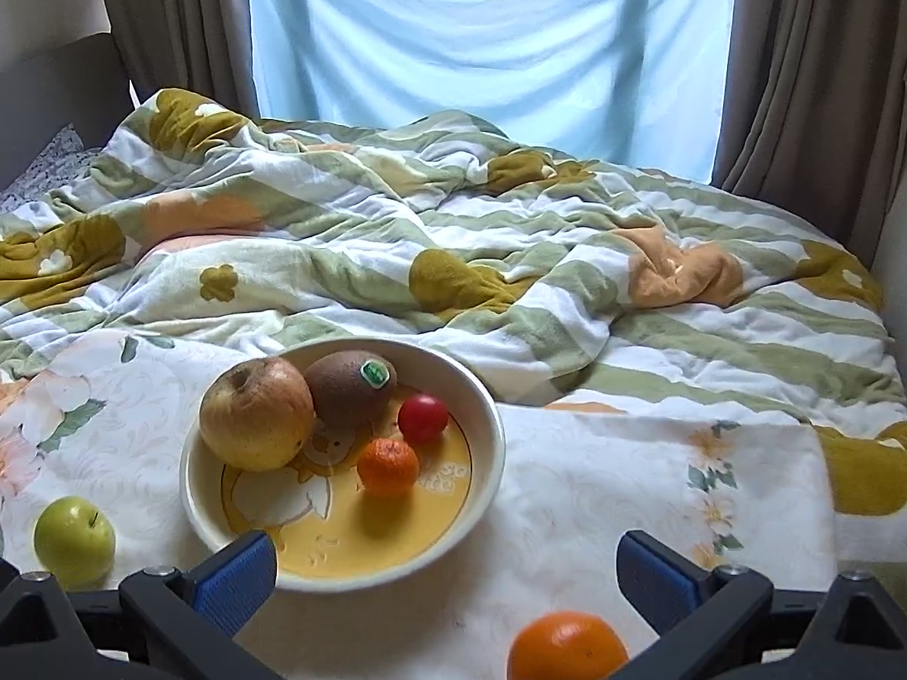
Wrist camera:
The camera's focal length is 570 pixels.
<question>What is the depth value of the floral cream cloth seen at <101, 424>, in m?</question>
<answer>0.389 metres</answer>
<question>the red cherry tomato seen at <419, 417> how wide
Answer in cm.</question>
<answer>3.1 centimetres</answer>
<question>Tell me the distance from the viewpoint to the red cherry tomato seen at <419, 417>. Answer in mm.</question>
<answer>352 millimetres</answer>
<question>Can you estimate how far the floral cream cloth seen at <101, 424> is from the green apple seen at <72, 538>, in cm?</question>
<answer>14.4 centimetres</answer>
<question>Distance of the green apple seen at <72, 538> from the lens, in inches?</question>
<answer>10.6 inches</answer>
